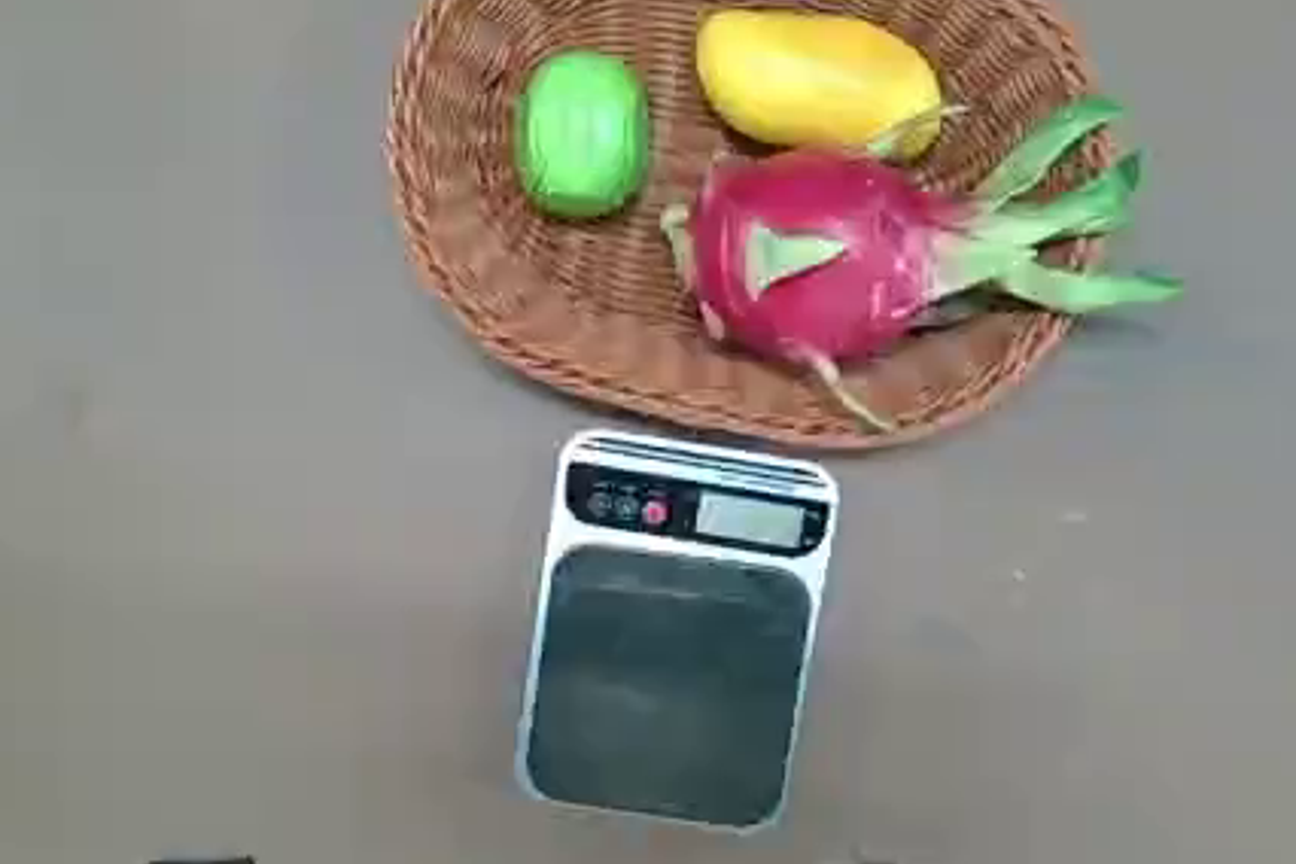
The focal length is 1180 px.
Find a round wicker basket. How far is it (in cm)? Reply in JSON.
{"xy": [512, 296], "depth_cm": 60.0}
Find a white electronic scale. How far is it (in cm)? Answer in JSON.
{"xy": [673, 631], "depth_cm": 62.2}
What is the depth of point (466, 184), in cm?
60.6
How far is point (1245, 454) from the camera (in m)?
0.625
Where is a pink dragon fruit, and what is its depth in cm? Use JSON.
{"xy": [816, 260], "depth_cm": 49.6}
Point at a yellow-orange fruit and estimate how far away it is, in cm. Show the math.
Location: (816, 80)
Edge pixels: (699, 69), (941, 94)
Span in the image = √((941 − 699)² + (94 − 69)²) = 243 px
Real span ≈ 11.4 cm
Depth = focal length × real span / span in the image = 1180 × 11.4 / 243 = 55.4 cm
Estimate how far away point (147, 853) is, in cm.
67.2
